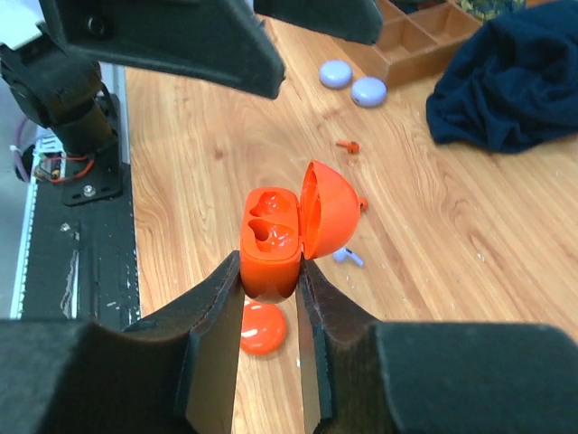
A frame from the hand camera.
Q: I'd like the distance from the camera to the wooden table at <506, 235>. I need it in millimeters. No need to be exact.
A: 379
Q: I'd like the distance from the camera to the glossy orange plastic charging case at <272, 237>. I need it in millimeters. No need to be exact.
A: 121
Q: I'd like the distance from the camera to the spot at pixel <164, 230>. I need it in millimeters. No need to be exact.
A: 403
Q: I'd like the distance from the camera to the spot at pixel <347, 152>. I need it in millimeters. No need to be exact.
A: 455
